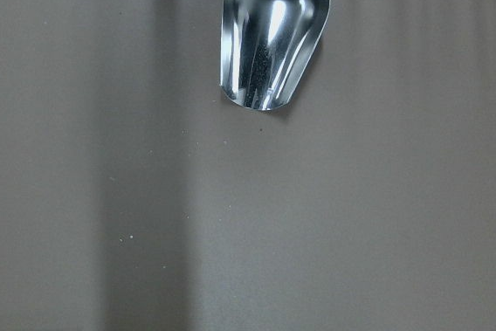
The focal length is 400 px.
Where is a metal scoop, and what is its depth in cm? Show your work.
Location: (275, 11)
Opposite edges: (224, 5), (327, 15)
Size in the image = sqrt((327 - 224)^2 + (15 - 5)^2) = 103 px
Physical size: about 9.5 cm
Depth = focal length * physical size / size in the image = 400 * 9.5 / 103 = 36.9 cm
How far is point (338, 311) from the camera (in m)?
0.389
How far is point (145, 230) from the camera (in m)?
0.401
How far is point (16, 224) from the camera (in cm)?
40.7
